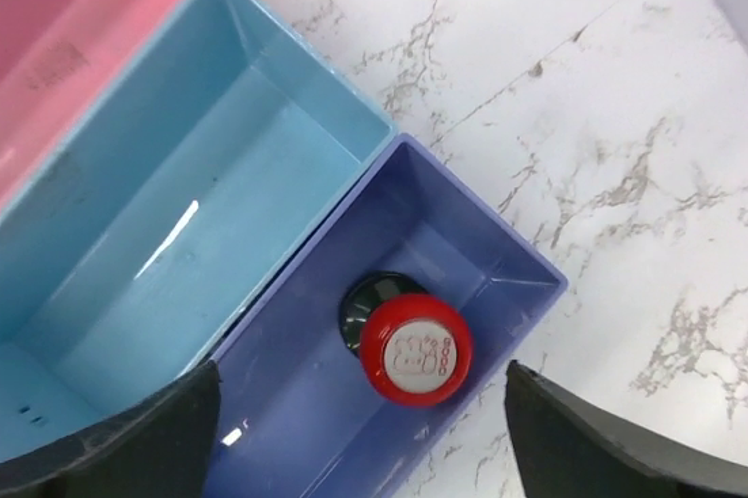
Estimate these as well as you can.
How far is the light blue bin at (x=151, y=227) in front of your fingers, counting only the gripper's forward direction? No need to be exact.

The forward distance from the fingertips along the gripper's pointing direction to the light blue bin at (x=151, y=227) is 93mm.

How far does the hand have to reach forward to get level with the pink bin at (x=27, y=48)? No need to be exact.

The remaining forward travel before the fingers are even with the pink bin at (x=27, y=48) is 143mm.

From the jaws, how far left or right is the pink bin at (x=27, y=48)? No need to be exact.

The TCP must translate sideways to align with the pink bin at (x=27, y=48), by 138mm left.

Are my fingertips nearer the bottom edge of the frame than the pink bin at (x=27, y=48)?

Yes.

